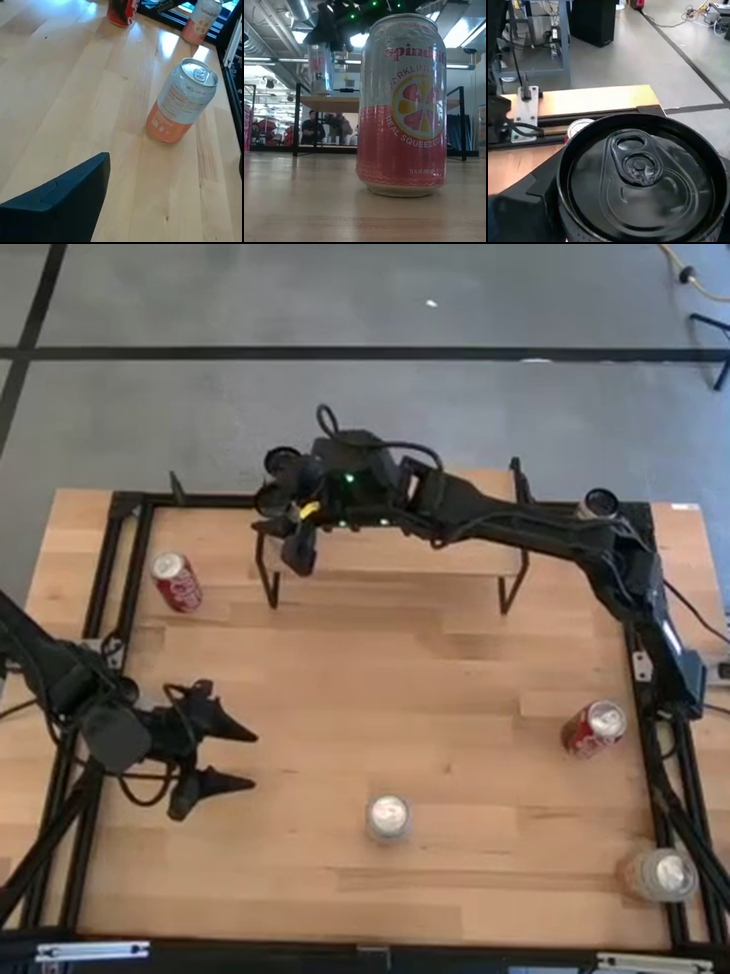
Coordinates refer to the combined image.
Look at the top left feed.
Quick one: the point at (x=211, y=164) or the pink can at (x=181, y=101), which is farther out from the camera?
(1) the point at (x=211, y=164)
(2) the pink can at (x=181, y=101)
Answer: 1
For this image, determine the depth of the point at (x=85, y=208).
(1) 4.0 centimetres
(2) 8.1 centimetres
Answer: 2
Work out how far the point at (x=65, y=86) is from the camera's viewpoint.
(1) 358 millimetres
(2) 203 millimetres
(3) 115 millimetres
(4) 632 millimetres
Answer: 1
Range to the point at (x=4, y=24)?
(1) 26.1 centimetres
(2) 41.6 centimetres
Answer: 2
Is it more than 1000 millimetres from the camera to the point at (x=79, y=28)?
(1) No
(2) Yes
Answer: 1
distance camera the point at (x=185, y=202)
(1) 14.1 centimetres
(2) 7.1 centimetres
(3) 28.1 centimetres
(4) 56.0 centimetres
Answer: 3
